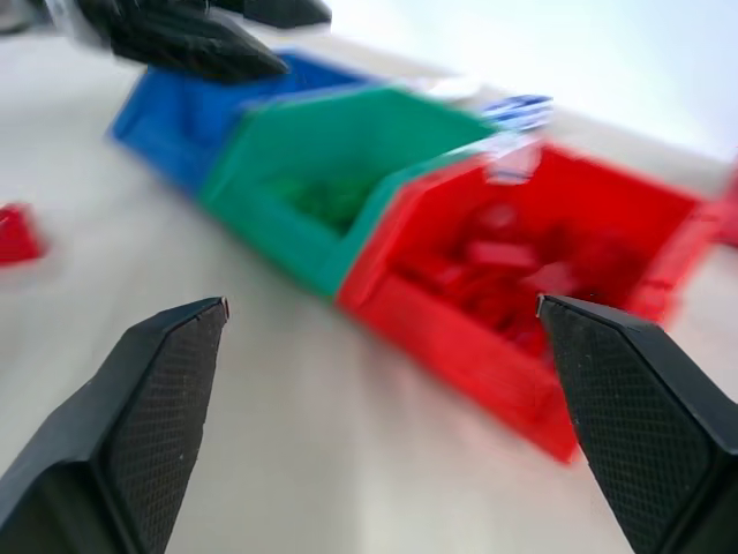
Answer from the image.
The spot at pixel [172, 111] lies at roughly 0.353m from the camera.
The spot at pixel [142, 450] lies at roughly 0.063m from the camera.
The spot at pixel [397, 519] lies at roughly 0.172m from the camera.
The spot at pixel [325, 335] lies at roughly 0.245m from the camera.
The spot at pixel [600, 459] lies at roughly 0.078m from the camera.
